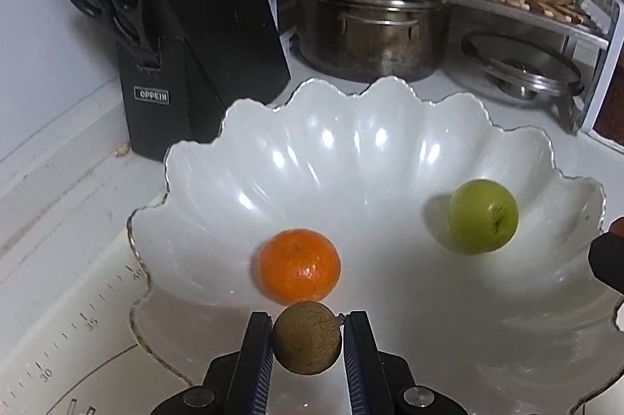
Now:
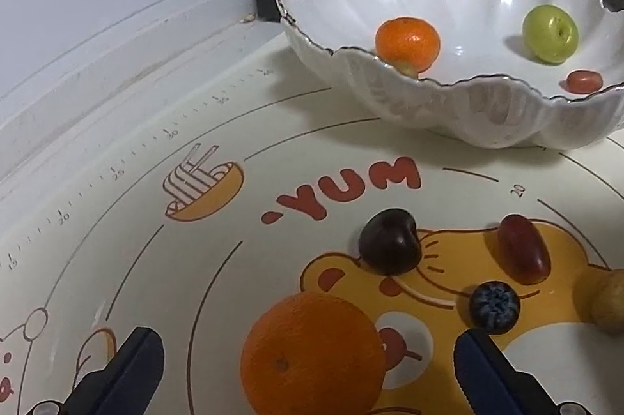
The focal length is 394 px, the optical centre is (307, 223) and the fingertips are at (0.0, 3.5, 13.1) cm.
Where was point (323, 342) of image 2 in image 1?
out of view
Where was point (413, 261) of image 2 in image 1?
out of view
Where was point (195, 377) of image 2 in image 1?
out of view
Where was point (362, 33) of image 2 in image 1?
[251, 221]
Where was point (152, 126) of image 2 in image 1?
[26, 352]
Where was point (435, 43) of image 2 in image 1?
[335, 271]
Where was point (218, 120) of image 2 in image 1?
[90, 361]
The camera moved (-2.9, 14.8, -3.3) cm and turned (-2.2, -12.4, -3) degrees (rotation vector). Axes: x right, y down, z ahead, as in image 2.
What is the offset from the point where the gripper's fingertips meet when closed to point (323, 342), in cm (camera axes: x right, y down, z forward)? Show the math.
Match in image 1: out of view, so can't triangulate
Depth ≈ 11.2 cm
Right of the camera = (x - centre x) × depth / focal length = (323 - 307) × 11.2 / 394 = 0.5 cm
Down from the camera = (y - centre y) × depth / focal length = (342 - 223) × 11.2 / 394 = 3.4 cm
From the fingertips = (right, down, depth) - fingertips = (0.5, 3.4, 11.2) - (0.0, 3.5, 13.1) = (0.5, -0.1, -1.9) cm
Would closing now pinch that exact spot? yes
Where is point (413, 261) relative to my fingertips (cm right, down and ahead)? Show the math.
Match in image 1: out of view, so can't triangulate
Depth ≈ 15.8 cm
Right of the camera ≈ 4.4 cm
Down from the camera ≈ 1.6 cm
From the fingertips = (right, down, depth) - fingertips = (4.4, 1.6, 15.8) - (0.0, 3.5, 13.1) = (4.4, -1.9, 2.7) cm
Would closing now pinch that exact spot? no
